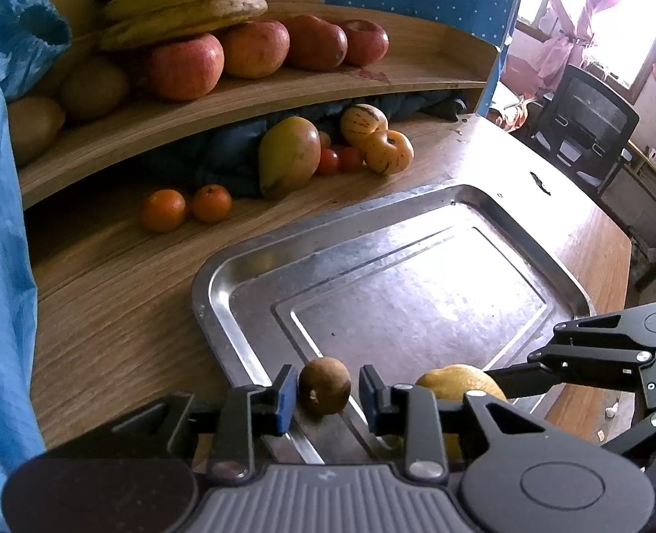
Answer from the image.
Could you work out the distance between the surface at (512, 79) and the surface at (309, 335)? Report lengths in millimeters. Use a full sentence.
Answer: The 3D distance between the surface at (512, 79) and the surface at (309, 335) comes to 2488 mm.
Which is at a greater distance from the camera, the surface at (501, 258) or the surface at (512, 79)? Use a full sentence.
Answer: When the surface at (501, 258) and the surface at (512, 79) are compared by camera distance, the farther is the surface at (512, 79).
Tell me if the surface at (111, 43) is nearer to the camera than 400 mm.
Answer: Yes
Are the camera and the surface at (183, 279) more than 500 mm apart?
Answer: No
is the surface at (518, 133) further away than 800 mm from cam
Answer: Yes
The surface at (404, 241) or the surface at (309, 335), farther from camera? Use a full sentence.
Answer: Between the surface at (404, 241) and the surface at (309, 335), the one lying at greater depth is the surface at (404, 241).
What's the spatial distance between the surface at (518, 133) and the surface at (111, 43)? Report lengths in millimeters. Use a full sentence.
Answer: A string stretched from the surface at (518, 133) to the surface at (111, 43) would measure 2094 mm.
